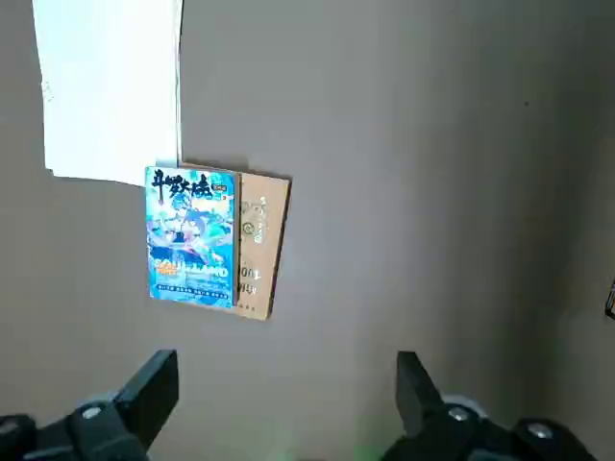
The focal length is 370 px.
The camera's distance to the book near [190, 204] comes out to 55.4 centimetres.
The lateral shift required before the jaws line up with the book near [190, 204] is 17.5 centimetres left.
